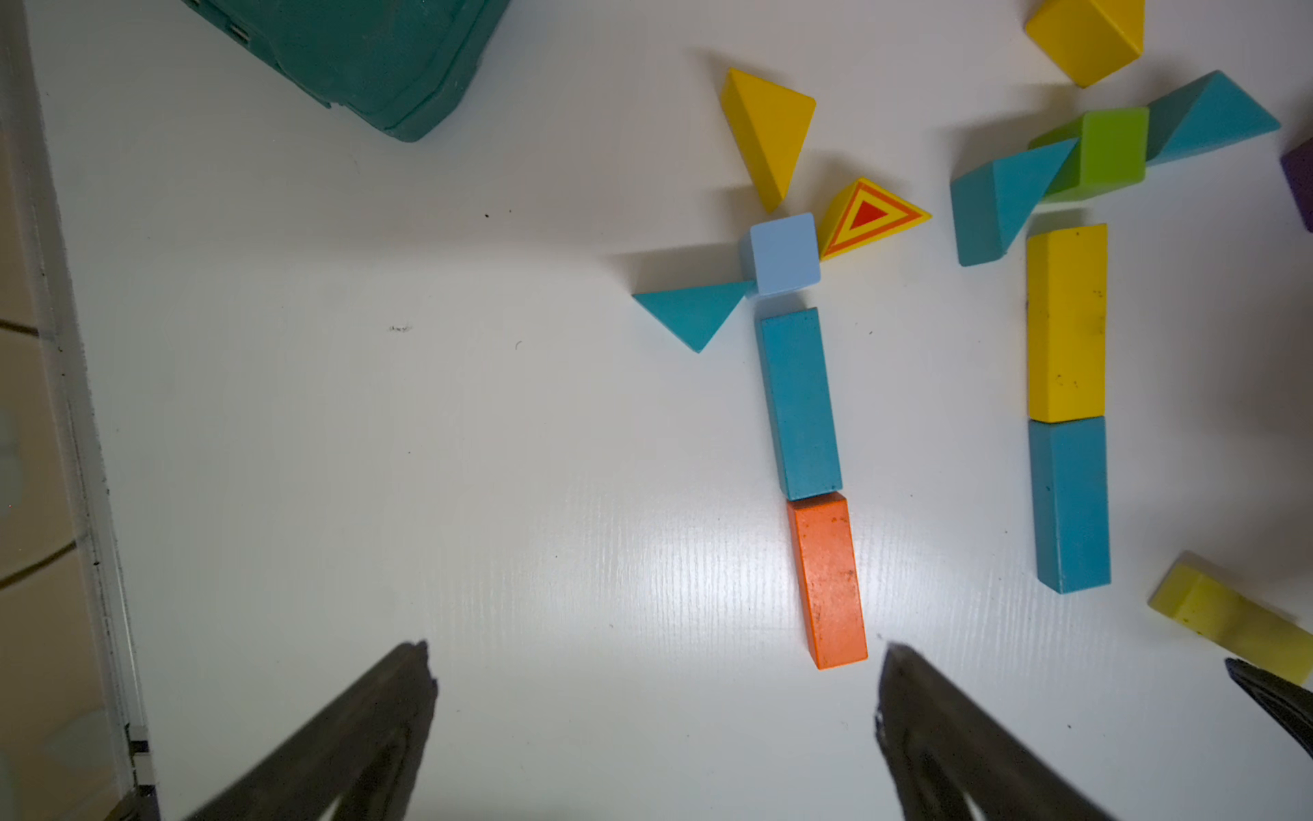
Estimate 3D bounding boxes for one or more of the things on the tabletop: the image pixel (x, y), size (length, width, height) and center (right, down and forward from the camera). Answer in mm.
- yellow triangular block: [769, 122], [55, 31, 29], [55, -122, 217] mm
- blue rectangular block: [781, 256], [32, 31, 30], [58, -68, 224] mm
- blue triangular block: [991, 203], [57, 32, 29], [161, -97, 222] mm

